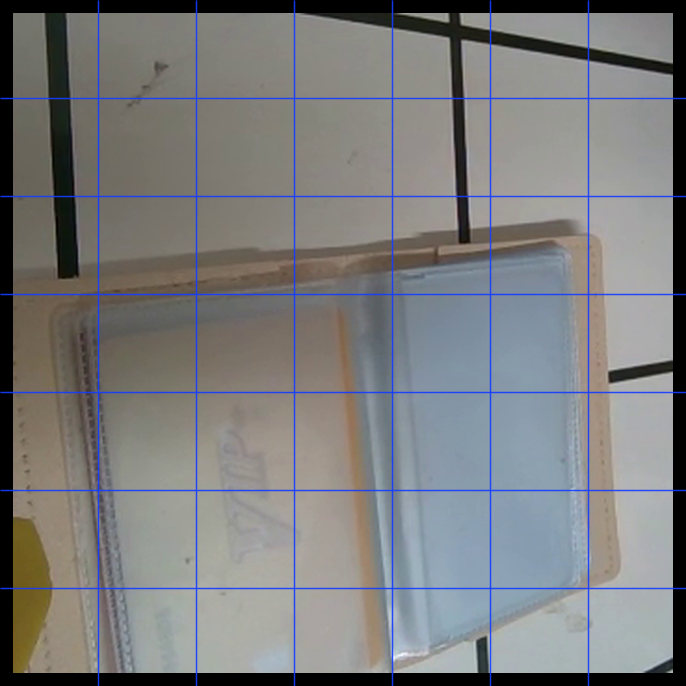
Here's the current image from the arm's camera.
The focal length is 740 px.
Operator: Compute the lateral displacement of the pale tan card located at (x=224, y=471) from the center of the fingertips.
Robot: left: 1.5 inches
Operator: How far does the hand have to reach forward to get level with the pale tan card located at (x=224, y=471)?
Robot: 2.1 inches
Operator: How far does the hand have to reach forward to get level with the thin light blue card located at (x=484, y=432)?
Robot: 3.4 inches
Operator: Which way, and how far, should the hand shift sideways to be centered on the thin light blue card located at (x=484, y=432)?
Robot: right: 0.8 inches
